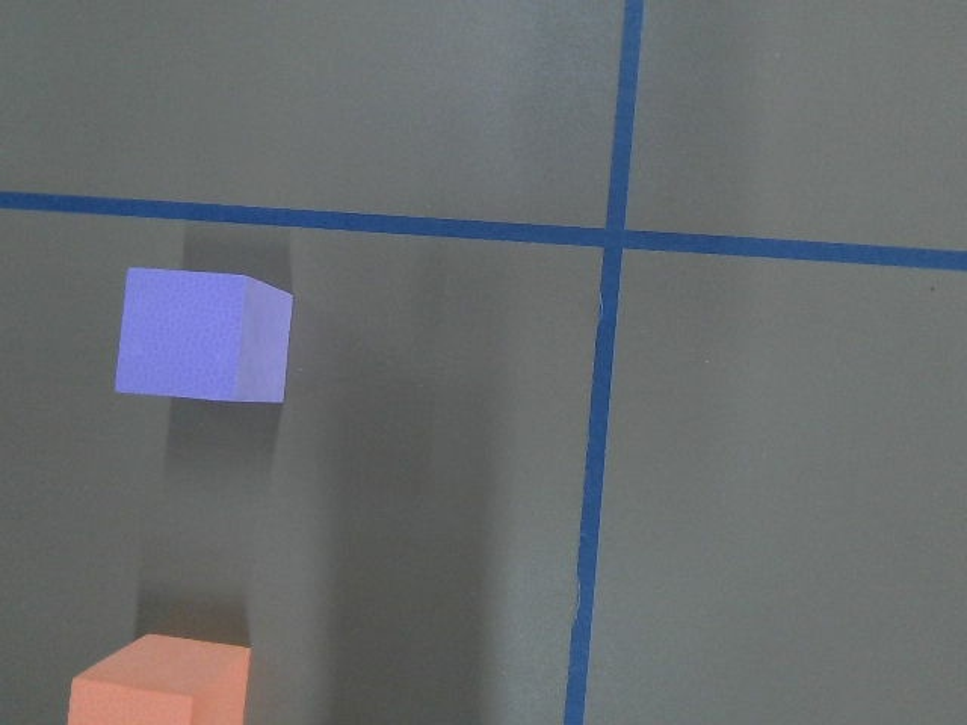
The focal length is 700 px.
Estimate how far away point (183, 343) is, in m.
0.331
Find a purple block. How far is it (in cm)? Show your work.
Pixel: (203, 333)
Edge pixels: (121, 328), (287, 342)
Size in the image = sqrt((287 - 121)^2 + (342 - 328)^2) = 167 px
Physical size: about 8.1 cm
Distance = focal length * physical size / size in the image = 700 * 8.1 / 167 = 34.0 cm
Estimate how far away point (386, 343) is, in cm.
38.4
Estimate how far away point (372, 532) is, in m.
0.380
